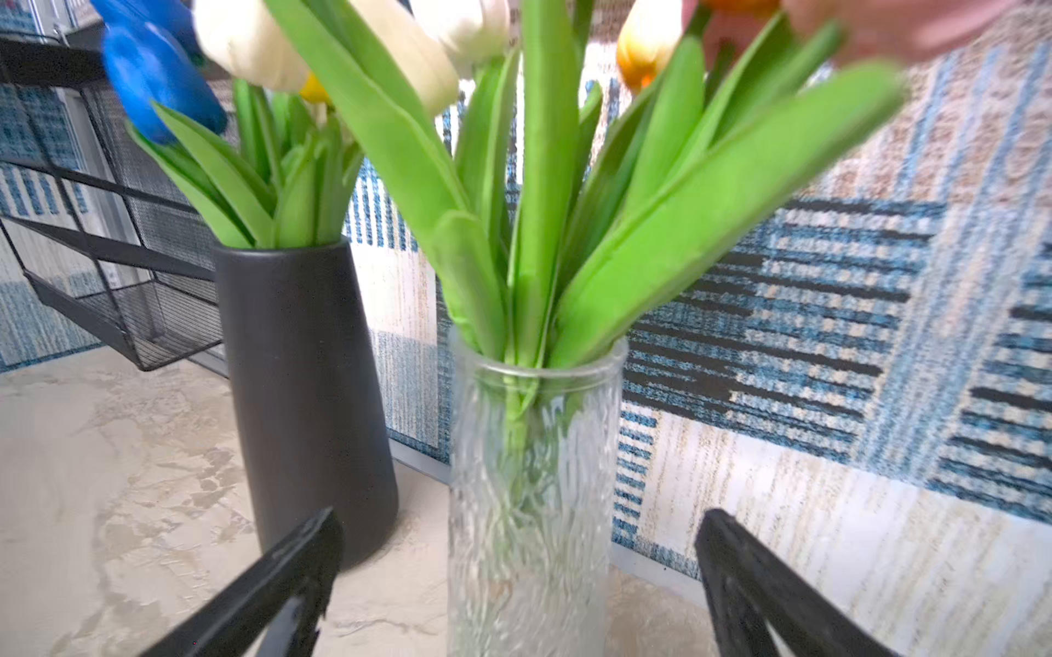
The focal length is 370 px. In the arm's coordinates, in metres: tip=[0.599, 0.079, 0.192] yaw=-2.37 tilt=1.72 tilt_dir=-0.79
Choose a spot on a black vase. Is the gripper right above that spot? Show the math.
Black vase: at (301, 399)
Going straight down, the gripper lands: below the image
Gap right in the image ≈ -0.123 m
Gap up in the image ≈ 0.118 m
Image right, in the arm's axes = (cos(yaw), sin(yaw)) = (cos(-2.37), sin(-2.37)) = (-0.717, -0.697)
Image up, in the arm's axes = (-sin(yaw), cos(yaw)) = (0.697, -0.717)
Move = gap right · image right + gap up · image up = -0.123 · (-0.717, -0.697) + 0.118 · (0.697, -0.717) = (0.170, 0.001) m
New position = tip + move = (0.599, 0.079) + (0.170, 0.001) = (0.769, 0.080) m
Length of the move = √(0.170² + 0.001²) = 0.170 m
Lined up (within 0.02 m)? 0.170 ≥ 0.02, so no
